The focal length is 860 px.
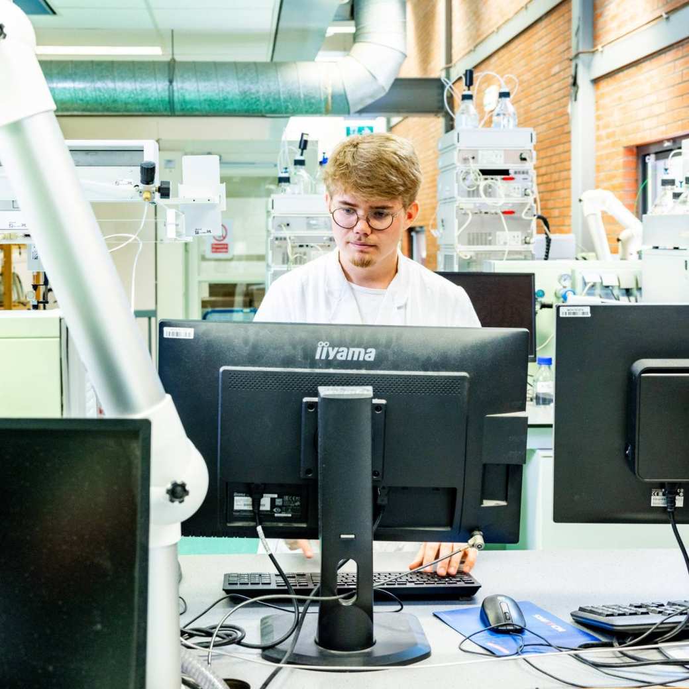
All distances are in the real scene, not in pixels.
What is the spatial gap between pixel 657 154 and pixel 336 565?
4553 millimetres

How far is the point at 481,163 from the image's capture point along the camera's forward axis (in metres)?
4.54

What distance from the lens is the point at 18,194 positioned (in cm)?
69

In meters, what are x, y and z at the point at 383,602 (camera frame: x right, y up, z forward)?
(0.06, -0.41, 1.37)

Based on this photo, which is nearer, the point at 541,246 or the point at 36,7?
the point at 541,246

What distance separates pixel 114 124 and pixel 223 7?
2.03 m

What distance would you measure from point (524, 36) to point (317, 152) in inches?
83.4

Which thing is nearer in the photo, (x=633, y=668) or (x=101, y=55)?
(x=633, y=668)

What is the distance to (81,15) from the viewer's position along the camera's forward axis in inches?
231

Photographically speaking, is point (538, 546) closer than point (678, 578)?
No

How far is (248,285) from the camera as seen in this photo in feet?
24.9

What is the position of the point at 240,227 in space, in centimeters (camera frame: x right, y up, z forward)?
(-92, 103, 760)

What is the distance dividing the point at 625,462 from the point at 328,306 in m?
0.81

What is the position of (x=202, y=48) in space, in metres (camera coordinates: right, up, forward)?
(-1.12, 2.33, 6.75)

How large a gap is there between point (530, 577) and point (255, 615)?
0.49 meters

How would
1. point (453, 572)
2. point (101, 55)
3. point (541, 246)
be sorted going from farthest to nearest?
1. point (101, 55)
2. point (541, 246)
3. point (453, 572)

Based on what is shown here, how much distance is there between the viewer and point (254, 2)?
544 centimetres

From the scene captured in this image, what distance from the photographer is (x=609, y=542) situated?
104 inches

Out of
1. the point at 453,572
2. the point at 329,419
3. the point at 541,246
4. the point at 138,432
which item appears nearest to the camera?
the point at 138,432

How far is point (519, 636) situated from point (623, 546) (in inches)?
58.9

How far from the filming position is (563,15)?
579 cm

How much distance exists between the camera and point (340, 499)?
1120 millimetres

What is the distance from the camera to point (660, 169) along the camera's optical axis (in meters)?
5.03
